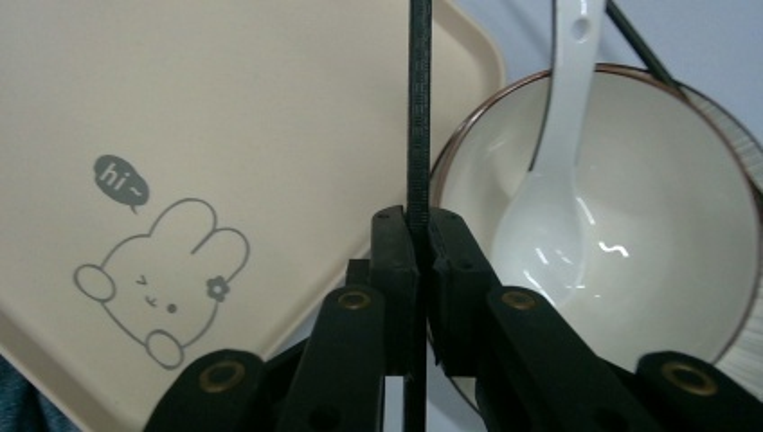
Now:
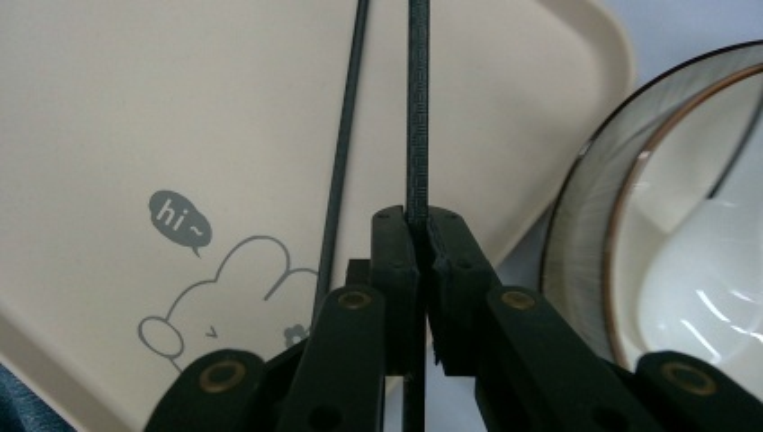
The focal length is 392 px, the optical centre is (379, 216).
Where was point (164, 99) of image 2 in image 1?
[116, 78]
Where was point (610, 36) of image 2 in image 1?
[487, 53]
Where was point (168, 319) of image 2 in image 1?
[102, 267]
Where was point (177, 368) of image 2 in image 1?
[108, 312]
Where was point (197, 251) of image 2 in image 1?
[134, 208]
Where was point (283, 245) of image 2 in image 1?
[211, 207]
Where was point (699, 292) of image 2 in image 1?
[536, 249]
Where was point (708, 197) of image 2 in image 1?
[529, 169]
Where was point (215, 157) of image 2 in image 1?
[157, 129]
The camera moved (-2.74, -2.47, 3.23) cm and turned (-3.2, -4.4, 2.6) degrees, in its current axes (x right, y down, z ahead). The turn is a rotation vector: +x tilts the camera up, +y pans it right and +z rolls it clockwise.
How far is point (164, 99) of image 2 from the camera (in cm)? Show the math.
Match in image 1: (116, 78)
Lens distortion: small
With the camera's turn undone = (116, 78) rotated by (3.2, 4.4, -2.6) degrees = (147, 71)
Parallax in y = 71 − 99 = -28 px
Pixels from centre = 71 − 216 = -145 px
Depth = (focal length × move down − pixels from centre × move ahead) ÷ parallax = (392 × (-2.47) − (-145) × 3.23) ÷ (-28) = (-968.24 − (-468.35)) ÷ (-28) = -499.89 ÷ (-28) = 17.9 cm
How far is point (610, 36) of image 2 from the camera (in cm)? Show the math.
Match in image 1: (487, 53)
Lens distortion: small
With the camera's turn undone = (487, 53) rotated by (3.2, 4.4, -2.6) degrees = (515, 17)
Parallax in x = 515 − 610 = -95 px
Pixels from centre = 515 − 379 = 136 px
Depth = (focal length × move right − pixels from centre × move ahead) ÷ parallax = (392 × (-2.74) − 136 × 3.23) ÷ (-95) = (-1074.08 − 439.28) ÷ (-95) = -1513.36 ÷ (-95) = 15.9 cm
